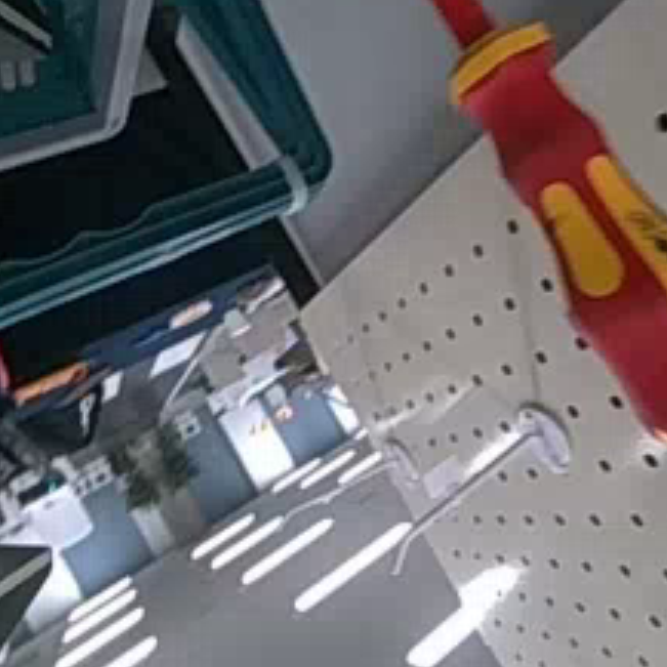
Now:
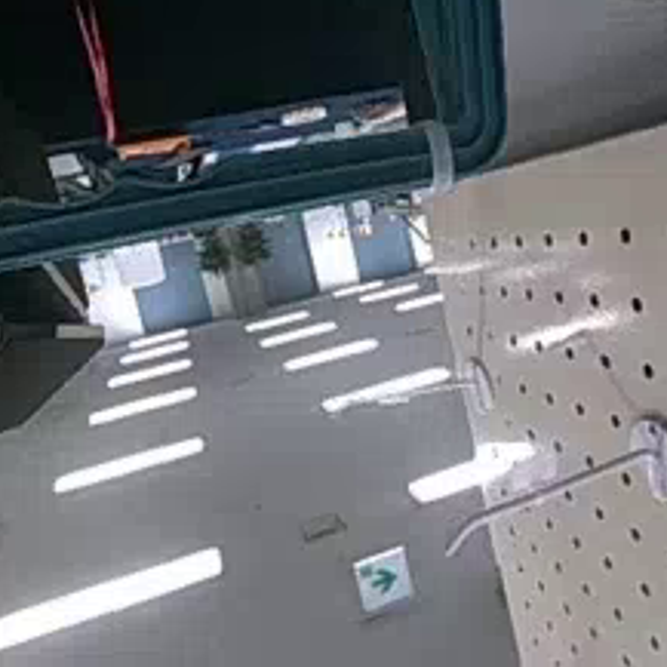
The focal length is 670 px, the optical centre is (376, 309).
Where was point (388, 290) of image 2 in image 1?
[326, 466]
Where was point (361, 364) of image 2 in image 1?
[321, 549]
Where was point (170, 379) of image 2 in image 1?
[124, 638]
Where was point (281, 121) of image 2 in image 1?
[170, 325]
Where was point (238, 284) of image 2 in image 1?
[172, 511]
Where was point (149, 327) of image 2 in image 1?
[87, 589]
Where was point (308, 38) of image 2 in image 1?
hidden
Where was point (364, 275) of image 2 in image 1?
[297, 458]
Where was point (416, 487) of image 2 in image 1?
[414, 656]
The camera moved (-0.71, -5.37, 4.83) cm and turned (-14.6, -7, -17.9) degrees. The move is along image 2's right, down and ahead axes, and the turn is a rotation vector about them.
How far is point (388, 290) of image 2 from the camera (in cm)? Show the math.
Match in image 1: (326, 466)
Lens distortion: small
Corrected for the turn = (326, 466) rotated by (14.6, 7, 17.9) degrees = (389, 285)
Parallax in y = 285 - 290 = -5 px, too small to triangulate
Depth ≈ 673.2 cm
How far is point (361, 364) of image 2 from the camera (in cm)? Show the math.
Match in image 1: (321, 549)
Lens distortion: small
Corrected for the turn = (321, 549) rotated by (14.6, 7, 17.9) degrees = (362, 356)
Parallax in y = 356 - 364 = -8 px, too small to triangulate
Depth ≈ 530.8 cm
